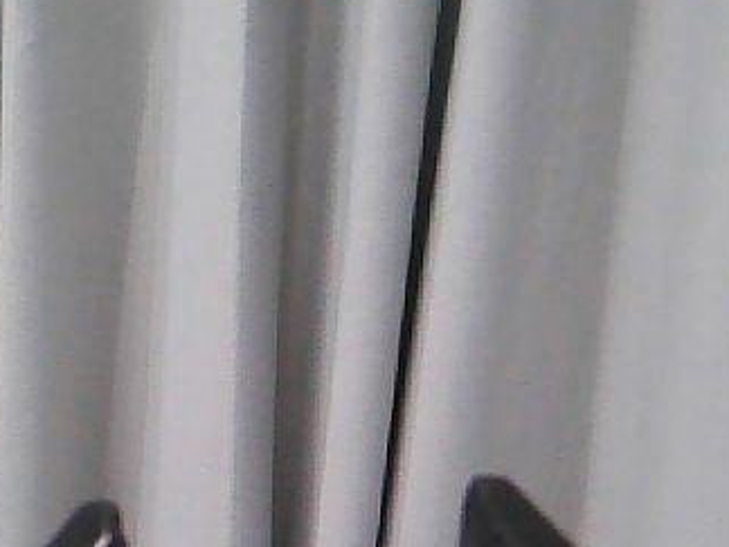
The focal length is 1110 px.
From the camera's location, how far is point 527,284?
0.666 m

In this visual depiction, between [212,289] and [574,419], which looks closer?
[212,289]

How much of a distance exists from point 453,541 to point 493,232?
7.16 inches

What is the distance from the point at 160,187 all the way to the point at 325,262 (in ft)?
0.363

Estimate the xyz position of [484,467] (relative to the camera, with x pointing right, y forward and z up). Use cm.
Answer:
(7.0, 66.0, -11.4)

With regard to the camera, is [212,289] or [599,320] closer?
[212,289]

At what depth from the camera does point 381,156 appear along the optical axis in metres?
0.636

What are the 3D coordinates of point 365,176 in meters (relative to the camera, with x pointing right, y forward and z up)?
(0.001, 0.639, 0.056)

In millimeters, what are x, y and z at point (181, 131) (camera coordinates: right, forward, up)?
(-107, 642, 83)

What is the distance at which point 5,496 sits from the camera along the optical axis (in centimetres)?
66.4

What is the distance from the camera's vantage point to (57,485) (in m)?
0.682

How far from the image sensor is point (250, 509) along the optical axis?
65.5cm

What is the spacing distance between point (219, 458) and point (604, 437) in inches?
9.18

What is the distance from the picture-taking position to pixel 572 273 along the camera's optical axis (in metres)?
0.676

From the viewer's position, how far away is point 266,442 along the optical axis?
2.169 feet

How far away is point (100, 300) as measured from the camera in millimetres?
685

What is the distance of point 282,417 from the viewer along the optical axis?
2.222ft

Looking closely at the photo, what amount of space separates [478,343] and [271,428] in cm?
13.4

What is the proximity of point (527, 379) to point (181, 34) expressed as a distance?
28.9 cm

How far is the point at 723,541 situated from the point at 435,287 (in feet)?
0.715
